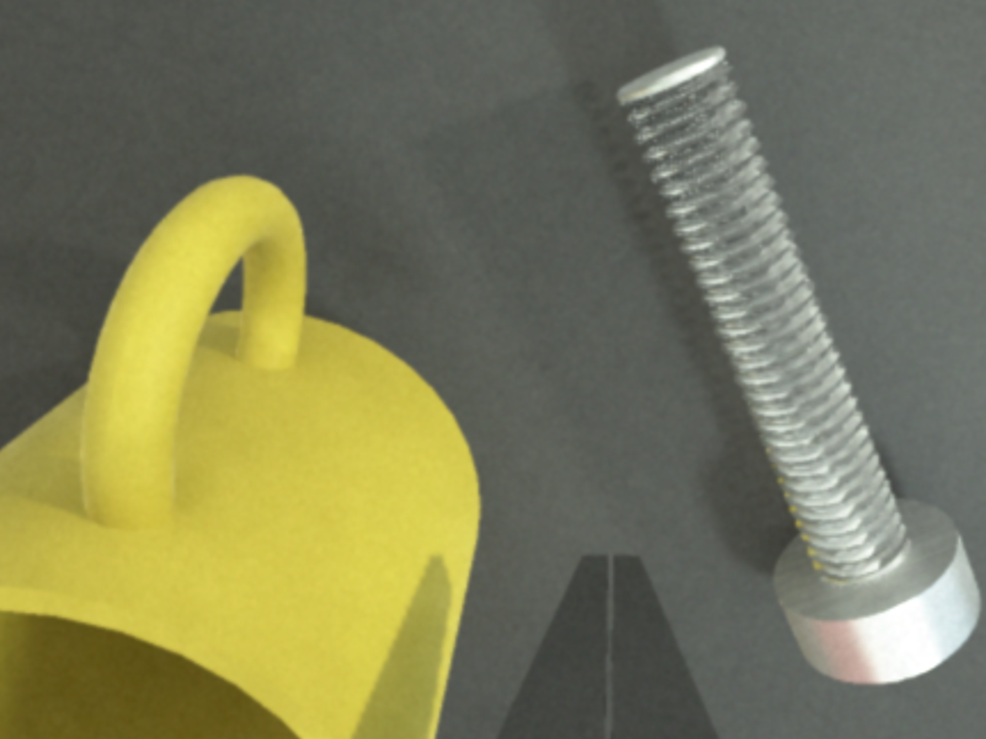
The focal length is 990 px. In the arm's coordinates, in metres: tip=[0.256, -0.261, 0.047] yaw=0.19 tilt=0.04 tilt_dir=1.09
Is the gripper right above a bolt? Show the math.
Bolt: at (799, 396)
Spot straight below the gripper: (605, 416)
Offset right in the image ≈ 0.034 m
Offset up in the image ≈ 0.015 m
Image right, in the arm's axes = (cos(yaw), sin(yaw)) = (cos(0.19), sin(0.19)) = (0.982, 0.189)
Image up, in the arm's axes = (-sin(yaw), cos(yaw)) = (-0.189, 0.982)
Move = offset right × image right + offset up × image up = 0.034 × (0.982, 0.189) + 0.015 × (-0.189, 0.982) = (0.031, 0.021) m
New position = tip + move = (0.256, -0.261) + (0.031, 0.021) = (0.287, -0.240) m
Length of the move = √(0.031² + 0.021²) = 0.037 m
Lined up (within 0.02 m)? 0.037 ≥ 0.02, so no
